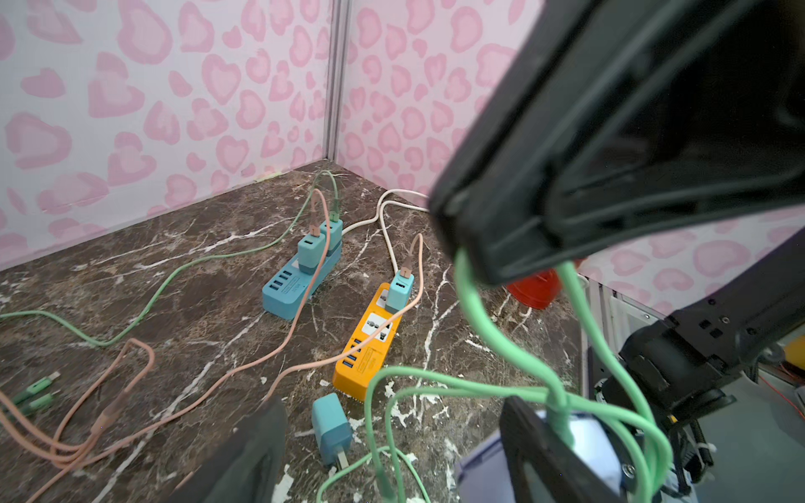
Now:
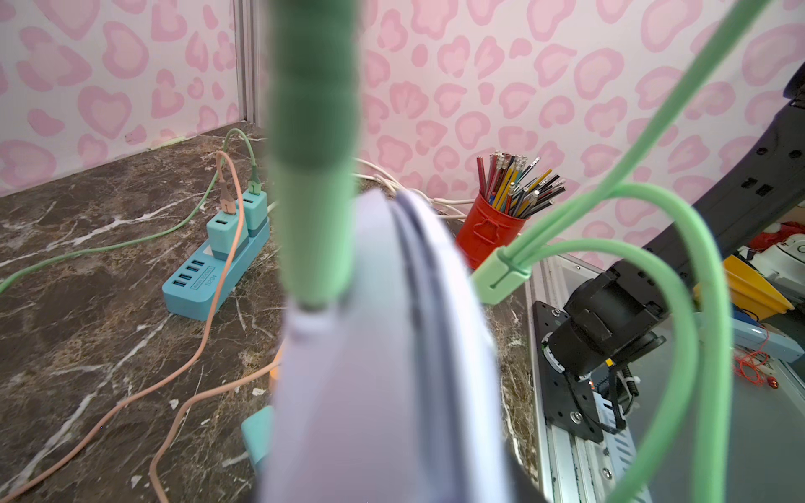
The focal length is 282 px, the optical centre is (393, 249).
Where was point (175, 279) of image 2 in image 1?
[271, 284]
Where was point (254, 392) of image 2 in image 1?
[321, 383]
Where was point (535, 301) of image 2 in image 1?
[590, 345]
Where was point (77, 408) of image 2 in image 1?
[202, 370]
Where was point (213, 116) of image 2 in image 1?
[303, 155]
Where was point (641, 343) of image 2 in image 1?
[705, 399]
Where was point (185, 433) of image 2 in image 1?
[270, 404]
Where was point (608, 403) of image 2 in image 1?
[671, 465]
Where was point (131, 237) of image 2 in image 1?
[241, 249]
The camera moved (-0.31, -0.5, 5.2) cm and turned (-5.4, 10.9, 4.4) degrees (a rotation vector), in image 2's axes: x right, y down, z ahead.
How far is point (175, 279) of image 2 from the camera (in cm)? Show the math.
In image 1: (271, 284)
Lens distortion: small
Corrected for the turn = (271, 284) rotated by (5.4, -10.9, -4.4) degrees = (205, 272)
Disparity in x = 205 - 175 = 30 px
Pixels from centre = 205 - 393 = -188 px
Depth = (focal length * move right - pixels from centre * move ahead) / disparity = (282 * (-0.31) - (-188) * 5.2) / 30 = (-87.42 - (-977.6)) / 30 = 890.18 / 30 = 29.7 cm
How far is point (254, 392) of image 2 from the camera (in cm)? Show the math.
In image 1: (321, 383)
Lens distortion: small, but non-square pixels can throw off triangulation
Depth by eye ≈ 27.6 cm
